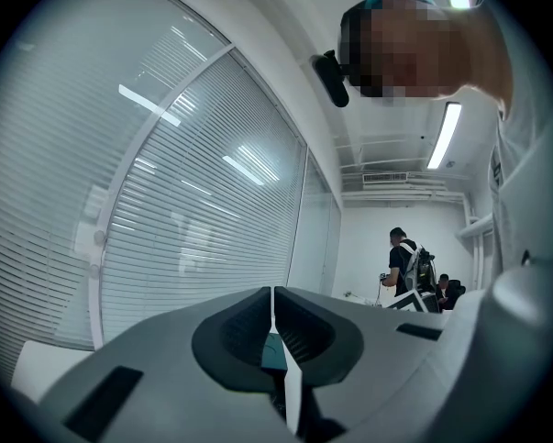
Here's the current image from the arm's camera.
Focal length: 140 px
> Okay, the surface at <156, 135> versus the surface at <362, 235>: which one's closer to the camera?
surface at <156, 135>
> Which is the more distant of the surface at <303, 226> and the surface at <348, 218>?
surface at <348, 218>
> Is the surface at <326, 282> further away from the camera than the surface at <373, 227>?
no
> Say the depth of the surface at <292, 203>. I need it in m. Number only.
1.10
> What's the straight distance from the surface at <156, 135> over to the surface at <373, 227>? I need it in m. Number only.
3.58
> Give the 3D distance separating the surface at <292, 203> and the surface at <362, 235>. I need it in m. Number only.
2.54
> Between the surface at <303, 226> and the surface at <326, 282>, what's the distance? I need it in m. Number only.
1.53
